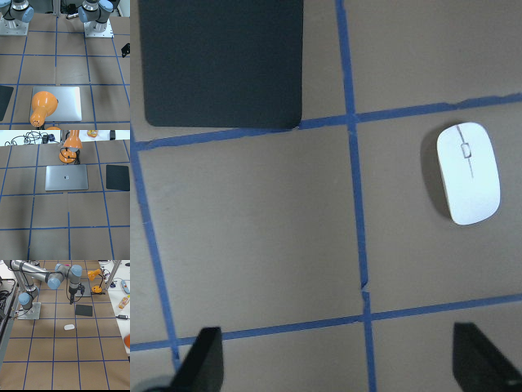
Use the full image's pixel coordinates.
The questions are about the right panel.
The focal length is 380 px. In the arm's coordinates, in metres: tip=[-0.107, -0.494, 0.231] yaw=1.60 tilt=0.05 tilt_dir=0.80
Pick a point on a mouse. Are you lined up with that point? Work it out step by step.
Mouse: at (469, 171)
Going straight down, the gripper lands at: (311, 216)
Error right in the image ~ 0.167 m
Error up in the image ~ 0.044 m
Image right, in the arm's axes = (cos(yaw), sin(yaw)) = (cos(1.60), sin(1.60)) = (-0.029, 1.000)
Image up, in the arm's axes = (-sin(yaw), cos(yaw)) = (-1.000, -0.029)
Move = error right * image right + error up * image up = 0.167 * (-0.029, 1.000) + 0.044 * (-1.000, -0.029) = (-0.049, 0.166) m
Target = tip + move = (-0.107, -0.494) + (-0.049, 0.166) = (-0.156, -0.328) m
Distance to move = sqrt((-0.049)**2 + 0.166**2) = 0.173 m
Lined up (within 0.02 m)? 0.173 >= 0.02, so no
